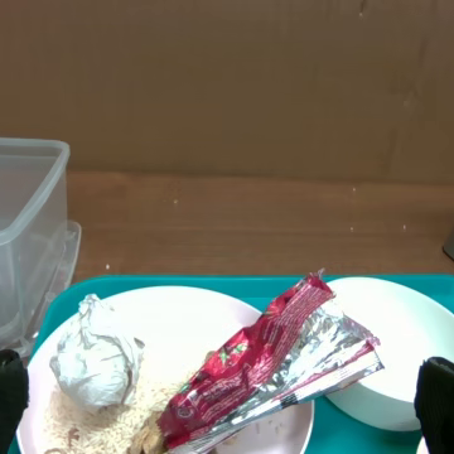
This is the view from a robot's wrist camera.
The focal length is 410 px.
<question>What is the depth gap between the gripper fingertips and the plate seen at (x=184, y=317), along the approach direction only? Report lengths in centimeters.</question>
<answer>The plate seen at (x=184, y=317): 19.5 centimeters.</answer>
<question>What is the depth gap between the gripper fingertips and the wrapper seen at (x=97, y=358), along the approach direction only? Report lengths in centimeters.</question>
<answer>The wrapper seen at (x=97, y=358): 10.8 centimeters.</answer>
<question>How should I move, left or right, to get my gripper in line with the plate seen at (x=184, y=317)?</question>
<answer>Pretty sure it's left.</answer>
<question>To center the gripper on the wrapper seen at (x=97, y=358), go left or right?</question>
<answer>Easy: left.</answer>
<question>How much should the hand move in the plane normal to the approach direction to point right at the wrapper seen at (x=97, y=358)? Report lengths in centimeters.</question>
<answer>Shift 7.2 centimeters left and 9.9 centimeters down.</answer>
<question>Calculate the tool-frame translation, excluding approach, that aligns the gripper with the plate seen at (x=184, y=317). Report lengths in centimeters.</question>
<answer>It's 3.1 centimeters left and 13.8 centimeters down in the gripper's frame.</answer>
